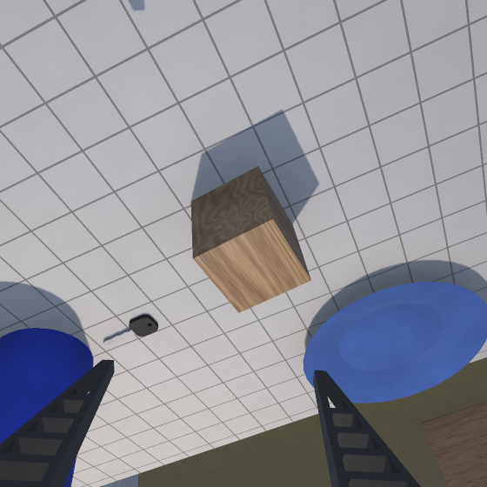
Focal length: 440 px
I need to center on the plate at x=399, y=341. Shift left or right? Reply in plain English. In this image, the plate at x=399, y=341 sits on the gripper's right.
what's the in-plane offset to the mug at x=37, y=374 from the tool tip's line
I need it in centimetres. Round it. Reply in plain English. In the wrist camera view, aligning the jaws with the mug at x=37, y=374 takes a move of 14 cm left and 9 cm down.
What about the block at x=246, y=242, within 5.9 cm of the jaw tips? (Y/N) N
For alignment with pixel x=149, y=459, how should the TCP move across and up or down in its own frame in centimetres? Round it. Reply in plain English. The horizontal and vertical correction to target pixel x=149, y=459 is 10 cm left and 29 cm down.
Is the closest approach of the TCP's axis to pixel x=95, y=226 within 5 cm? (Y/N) N
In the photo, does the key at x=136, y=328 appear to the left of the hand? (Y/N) Y
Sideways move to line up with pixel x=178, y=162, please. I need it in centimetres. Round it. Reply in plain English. Taken left-right from the claw, pixel x=178, y=162 is located 3 cm left.
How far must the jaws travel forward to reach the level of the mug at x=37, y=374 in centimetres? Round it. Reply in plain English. In the pointing direction, the distance still to close between the jaws and the mug at x=37, y=374 is 12 cm.
